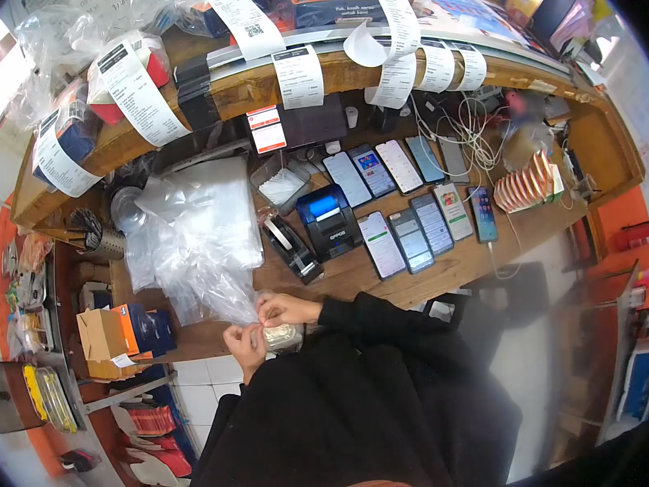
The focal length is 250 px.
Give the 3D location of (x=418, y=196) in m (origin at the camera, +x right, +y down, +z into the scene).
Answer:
(0.256, -0.127, 0.640)

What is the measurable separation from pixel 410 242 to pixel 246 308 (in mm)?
420

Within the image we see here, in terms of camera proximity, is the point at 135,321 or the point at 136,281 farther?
the point at 136,281

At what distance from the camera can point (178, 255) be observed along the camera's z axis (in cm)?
52.7

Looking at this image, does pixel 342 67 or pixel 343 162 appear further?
pixel 343 162

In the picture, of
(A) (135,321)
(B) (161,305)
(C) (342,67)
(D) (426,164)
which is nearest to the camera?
(C) (342,67)

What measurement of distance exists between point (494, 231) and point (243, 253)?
698 millimetres

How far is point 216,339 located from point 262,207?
14.29 inches

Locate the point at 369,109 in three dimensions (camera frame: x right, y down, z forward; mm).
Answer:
(141, -403, 670)

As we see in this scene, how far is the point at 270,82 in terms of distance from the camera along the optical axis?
267mm

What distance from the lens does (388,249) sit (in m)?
0.607

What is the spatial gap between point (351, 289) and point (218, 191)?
409mm

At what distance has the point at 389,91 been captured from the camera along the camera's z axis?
0.314m

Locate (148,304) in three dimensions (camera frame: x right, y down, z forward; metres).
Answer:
(-0.491, 0.178, 0.562)

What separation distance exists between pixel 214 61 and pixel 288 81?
0.350ft

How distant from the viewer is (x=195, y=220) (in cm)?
57.3

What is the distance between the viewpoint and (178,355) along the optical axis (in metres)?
0.536

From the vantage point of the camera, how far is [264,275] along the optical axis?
59.0 cm

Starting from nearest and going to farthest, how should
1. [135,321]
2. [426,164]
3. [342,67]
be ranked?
[342,67], [135,321], [426,164]

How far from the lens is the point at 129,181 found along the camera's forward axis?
0.566 meters

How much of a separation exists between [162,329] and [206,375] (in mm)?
1020

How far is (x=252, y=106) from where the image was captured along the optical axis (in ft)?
0.973
